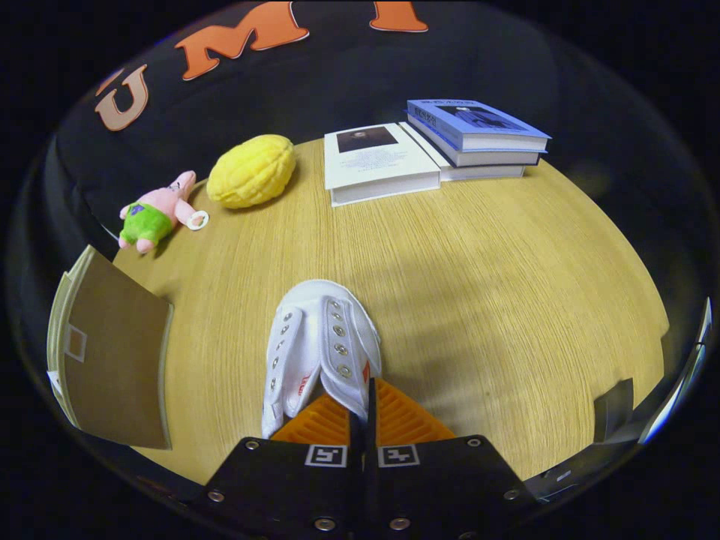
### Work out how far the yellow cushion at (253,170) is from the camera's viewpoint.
About 343mm

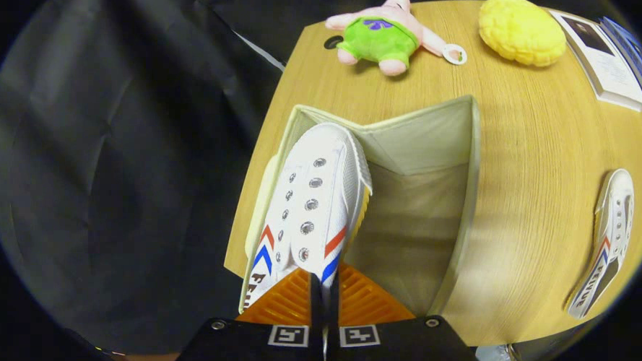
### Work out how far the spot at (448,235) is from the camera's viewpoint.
About 279mm

